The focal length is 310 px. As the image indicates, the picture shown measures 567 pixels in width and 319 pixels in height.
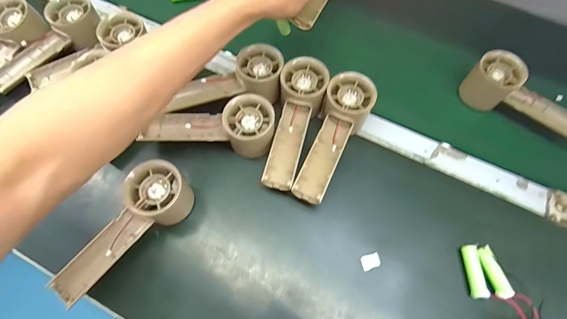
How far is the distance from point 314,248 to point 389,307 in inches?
3.76

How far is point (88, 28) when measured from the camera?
0.423 metres

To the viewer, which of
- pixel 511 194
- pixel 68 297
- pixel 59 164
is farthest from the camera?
pixel 511 194

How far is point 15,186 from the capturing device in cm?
19.7

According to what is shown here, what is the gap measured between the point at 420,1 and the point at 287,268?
2.334ft

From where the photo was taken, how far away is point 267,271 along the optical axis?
1.069 feet

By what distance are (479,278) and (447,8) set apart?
2.105 ft

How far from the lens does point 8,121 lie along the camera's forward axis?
206 mm

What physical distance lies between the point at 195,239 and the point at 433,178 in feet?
0.957

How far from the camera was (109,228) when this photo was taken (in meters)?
0.316

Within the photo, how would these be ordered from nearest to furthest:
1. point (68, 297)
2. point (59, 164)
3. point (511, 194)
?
point (59, 164) → point (68, 297) → point (511, 194)

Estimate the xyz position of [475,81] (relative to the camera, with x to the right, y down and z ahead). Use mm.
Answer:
(255, -103, 406)

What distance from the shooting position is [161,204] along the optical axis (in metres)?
0.308

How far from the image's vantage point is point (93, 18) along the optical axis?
417 millimetres

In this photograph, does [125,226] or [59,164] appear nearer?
[59,164]

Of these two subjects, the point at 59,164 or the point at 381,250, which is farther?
the point at 381,250

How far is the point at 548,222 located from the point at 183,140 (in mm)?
433

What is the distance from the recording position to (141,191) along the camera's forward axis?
0.315 meters

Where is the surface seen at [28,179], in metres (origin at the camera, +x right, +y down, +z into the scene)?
(-0.168, 0.013, 0.204)

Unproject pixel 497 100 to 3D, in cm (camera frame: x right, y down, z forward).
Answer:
(27.7, -7.6, 39.7)

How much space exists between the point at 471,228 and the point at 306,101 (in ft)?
0.794

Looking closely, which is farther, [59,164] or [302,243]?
[302,243]

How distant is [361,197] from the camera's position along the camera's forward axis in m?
0.360
